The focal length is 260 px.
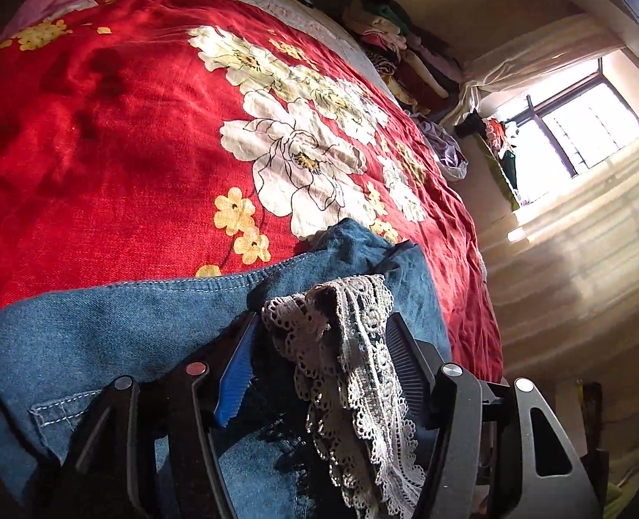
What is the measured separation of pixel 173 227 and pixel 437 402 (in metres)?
0.13

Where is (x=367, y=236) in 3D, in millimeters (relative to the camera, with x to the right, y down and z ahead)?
(38, -18, 205)

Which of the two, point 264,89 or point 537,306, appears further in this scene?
point 537,306

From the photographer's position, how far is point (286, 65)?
270 mm

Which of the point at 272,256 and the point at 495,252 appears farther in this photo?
the point at 495,252

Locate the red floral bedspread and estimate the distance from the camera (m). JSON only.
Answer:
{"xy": [112, 155], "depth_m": 0.099}

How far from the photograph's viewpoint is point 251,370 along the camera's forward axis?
3.62 inches

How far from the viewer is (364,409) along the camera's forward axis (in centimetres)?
10.2

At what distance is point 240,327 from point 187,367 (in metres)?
0.03

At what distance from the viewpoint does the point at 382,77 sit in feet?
4.31

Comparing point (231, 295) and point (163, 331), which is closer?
point (163, 331)

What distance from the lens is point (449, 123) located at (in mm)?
1592

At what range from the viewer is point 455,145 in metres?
1.52

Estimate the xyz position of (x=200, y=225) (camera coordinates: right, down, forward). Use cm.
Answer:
(-6.1, -1.7, 12.3)

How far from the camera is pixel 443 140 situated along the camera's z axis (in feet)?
4.97

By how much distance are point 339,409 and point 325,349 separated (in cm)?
3.0

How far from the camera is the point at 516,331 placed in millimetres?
1248

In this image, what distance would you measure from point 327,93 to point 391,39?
1.47m
